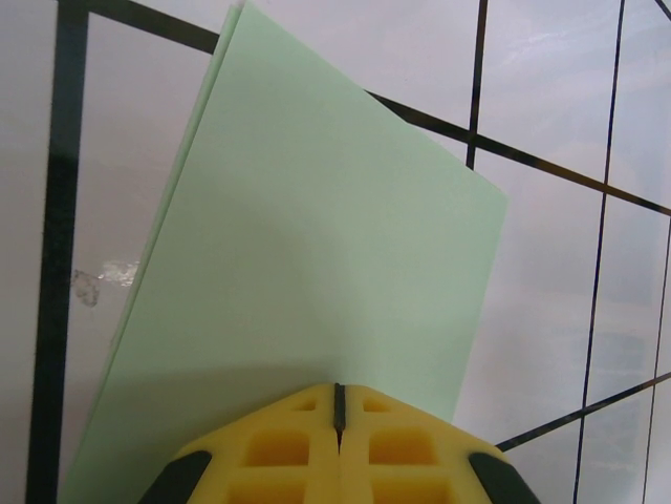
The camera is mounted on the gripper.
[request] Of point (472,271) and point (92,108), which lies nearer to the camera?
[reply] Point (92,108).
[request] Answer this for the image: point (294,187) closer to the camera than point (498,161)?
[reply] Yes.
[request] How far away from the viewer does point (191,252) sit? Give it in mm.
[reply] About 75mm.
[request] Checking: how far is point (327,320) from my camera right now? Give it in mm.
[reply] About 94mm.
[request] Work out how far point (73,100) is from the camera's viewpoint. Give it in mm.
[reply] About 62mm.
